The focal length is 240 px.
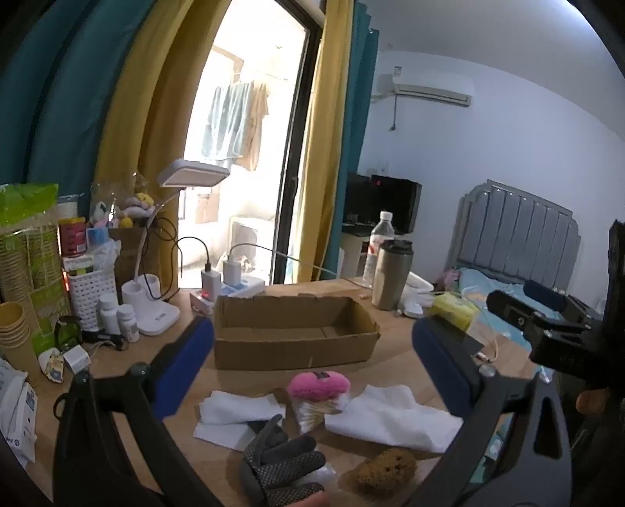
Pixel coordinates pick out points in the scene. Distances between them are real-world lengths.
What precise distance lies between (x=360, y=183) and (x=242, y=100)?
44.91 inches

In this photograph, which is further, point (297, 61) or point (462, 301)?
point (297, 61)

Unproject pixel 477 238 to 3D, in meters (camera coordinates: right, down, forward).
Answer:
(1.556, -0.130, 1.835)

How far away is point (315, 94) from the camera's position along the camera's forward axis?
1.010 metres

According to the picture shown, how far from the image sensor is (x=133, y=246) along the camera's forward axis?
39.3cm

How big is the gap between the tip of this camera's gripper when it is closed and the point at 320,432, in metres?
0.215

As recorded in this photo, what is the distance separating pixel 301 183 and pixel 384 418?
3.827 ft

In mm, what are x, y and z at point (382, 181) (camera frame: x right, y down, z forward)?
(632, -621, 1980)

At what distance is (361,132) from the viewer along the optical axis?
5.458ft

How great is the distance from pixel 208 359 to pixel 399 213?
1892 mm

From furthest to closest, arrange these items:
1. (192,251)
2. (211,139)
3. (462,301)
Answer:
(192,251)
(211,139)
(462,301)

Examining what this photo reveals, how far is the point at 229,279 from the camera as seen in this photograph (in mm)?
536

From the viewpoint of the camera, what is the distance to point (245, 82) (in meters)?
1.422

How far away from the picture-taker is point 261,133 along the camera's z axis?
5.215 feet

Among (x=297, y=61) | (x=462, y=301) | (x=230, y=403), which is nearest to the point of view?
(x=230, y=403)

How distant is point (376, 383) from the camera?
12.93 inches

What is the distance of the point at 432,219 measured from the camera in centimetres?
203.5

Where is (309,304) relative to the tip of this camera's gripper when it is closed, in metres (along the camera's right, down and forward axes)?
(-0.002, 0.065, 0.318)

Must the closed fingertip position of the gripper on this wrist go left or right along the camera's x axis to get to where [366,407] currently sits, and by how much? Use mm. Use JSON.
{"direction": "right", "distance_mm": 71}

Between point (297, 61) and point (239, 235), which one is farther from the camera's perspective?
point (239, 235)

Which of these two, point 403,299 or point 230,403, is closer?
point 230,403

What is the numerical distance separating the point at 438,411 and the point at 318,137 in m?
1.132

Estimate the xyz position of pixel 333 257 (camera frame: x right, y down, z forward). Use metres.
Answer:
(0.128, 0.034, 1.375)

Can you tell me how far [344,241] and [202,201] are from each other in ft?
4.942

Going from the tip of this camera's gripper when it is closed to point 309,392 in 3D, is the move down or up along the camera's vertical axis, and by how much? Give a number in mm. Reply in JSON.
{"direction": "down", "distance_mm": 128}

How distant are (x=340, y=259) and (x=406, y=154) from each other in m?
1.338

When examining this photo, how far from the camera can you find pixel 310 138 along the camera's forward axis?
106.4 cm
